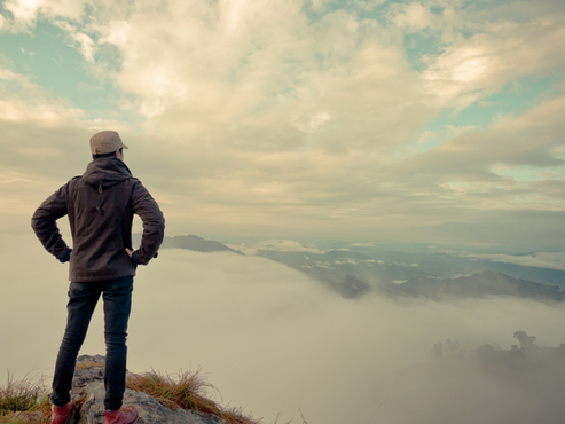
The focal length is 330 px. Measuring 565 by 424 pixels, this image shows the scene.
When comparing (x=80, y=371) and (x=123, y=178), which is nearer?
(x=123, y=178)

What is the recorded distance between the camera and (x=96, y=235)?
12.2 ft

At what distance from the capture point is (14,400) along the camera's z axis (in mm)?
4434

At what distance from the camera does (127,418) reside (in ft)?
12.4

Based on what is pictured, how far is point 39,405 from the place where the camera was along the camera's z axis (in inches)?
175

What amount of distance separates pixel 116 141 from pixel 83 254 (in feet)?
5.06

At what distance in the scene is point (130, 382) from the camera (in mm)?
5415

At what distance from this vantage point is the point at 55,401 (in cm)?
368

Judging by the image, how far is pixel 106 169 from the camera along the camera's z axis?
378 cm

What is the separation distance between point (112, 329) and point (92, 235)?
1.17 metres

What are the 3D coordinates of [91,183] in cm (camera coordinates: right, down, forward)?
(-237, -35, 371)

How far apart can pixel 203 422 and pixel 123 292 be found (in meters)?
2.63

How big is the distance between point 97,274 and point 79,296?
435 millimetres

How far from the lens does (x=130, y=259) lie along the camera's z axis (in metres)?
3.89

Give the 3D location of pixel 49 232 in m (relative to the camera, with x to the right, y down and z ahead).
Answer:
(-3.25, 0.28, 4.09)

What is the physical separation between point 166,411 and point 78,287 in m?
2.35

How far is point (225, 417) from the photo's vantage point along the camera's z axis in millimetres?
5454

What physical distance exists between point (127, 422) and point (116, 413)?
0.77 ft

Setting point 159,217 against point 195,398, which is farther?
point 195,398

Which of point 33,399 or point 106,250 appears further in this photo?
point 33,399

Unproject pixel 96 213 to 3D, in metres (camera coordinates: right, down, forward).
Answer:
(-2.31, 0.02, 3.75)
